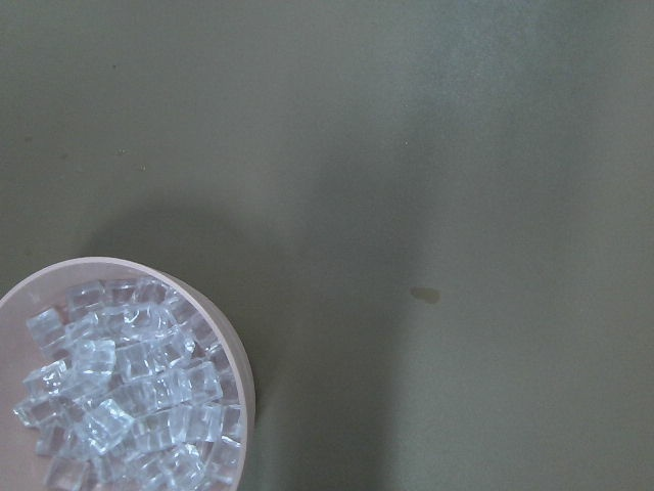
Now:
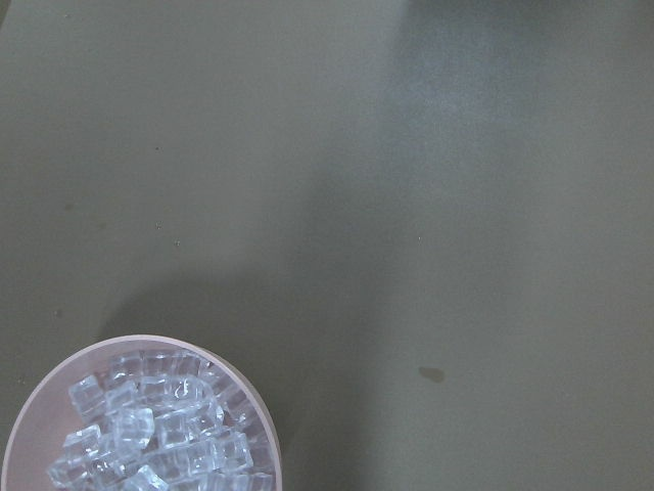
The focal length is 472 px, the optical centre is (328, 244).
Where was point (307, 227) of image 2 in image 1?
[280, 141]
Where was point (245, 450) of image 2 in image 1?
[216, 381]
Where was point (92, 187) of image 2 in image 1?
[52, 115]
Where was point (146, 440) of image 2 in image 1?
[108, 372]
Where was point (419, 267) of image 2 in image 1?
[408, 176]
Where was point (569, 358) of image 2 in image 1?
[585, 269]
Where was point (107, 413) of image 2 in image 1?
[66, 346]
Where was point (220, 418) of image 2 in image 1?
[189, 350]
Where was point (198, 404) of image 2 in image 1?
[163, 334]
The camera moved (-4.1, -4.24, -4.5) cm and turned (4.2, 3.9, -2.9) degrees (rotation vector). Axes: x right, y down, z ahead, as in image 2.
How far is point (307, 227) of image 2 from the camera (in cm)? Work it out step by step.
In image 1: (280, 141)
Lens distortion: small
Without the rotation = (280, 141) rotated by (-4.2, -3.9, 2.9) degrees = (253, 173)
Parallax in x = 253 - 307 = -54 px
Pixels from centre = 253 - 328 = -75 px
Depth = (focal length * move right - pixels from centre * move ahead) / parallax = (472 * (-4.1) - (-75) * (-4.5)) / (-54) = (-1935.2 - 337.5) / (-54) = -2272.7 / (-54) = 42.1 cm
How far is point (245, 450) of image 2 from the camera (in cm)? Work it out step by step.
In image 1: (216, 381)
Lens distortion: small
Without the rotation = (216, 381) rotated by (-4.2, -3.9, 2.9) degrees = (170, 416)
Parallax in x = 170 - 245 = -75 px
Pixels from centre = 170 - 328 = -158 px
Depth = (focal length * move right - pixels from centre * move ahead) / parallax = (472 * (-4.1) - (-158) * (-4.5)) / (-75) = (-1935.2 - 711) / (-75) = -2646.2 / (-75) = 35.3 cm
